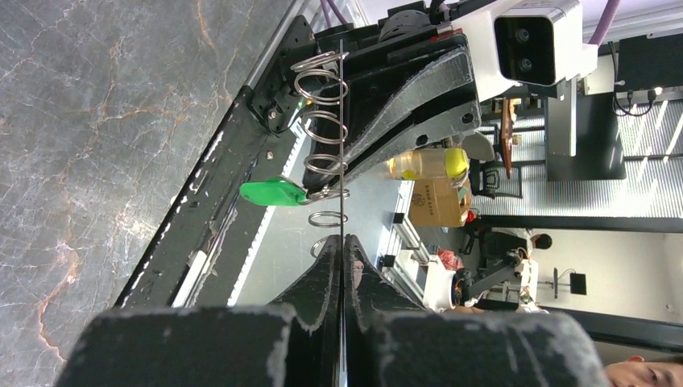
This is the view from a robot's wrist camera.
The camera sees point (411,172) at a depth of 81 cm.
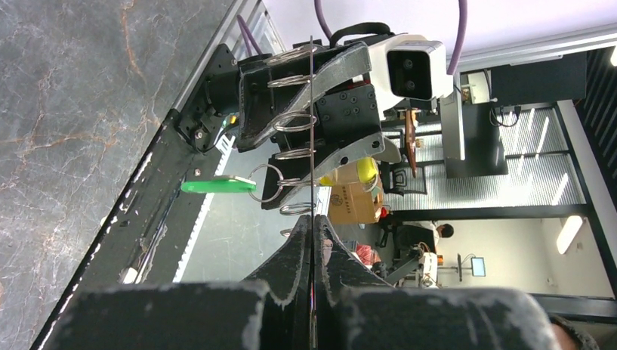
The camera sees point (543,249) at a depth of 381 cm.
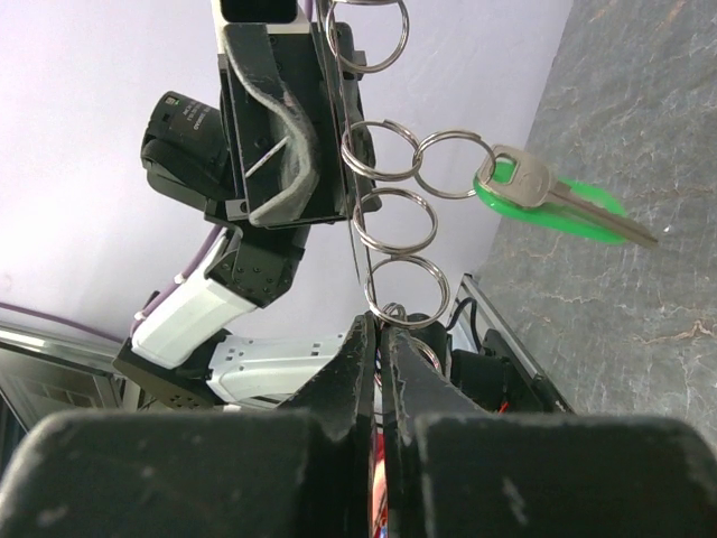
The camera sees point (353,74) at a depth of 24 cm.
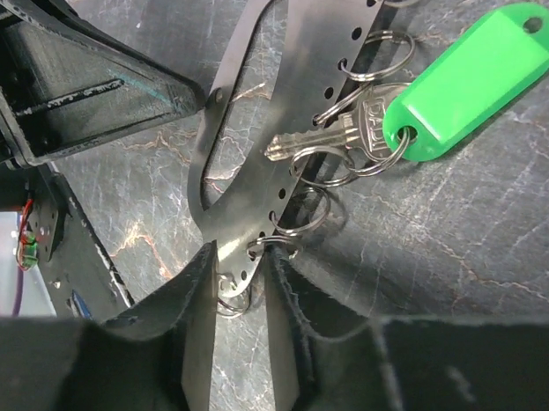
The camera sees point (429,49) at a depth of 12 cm.
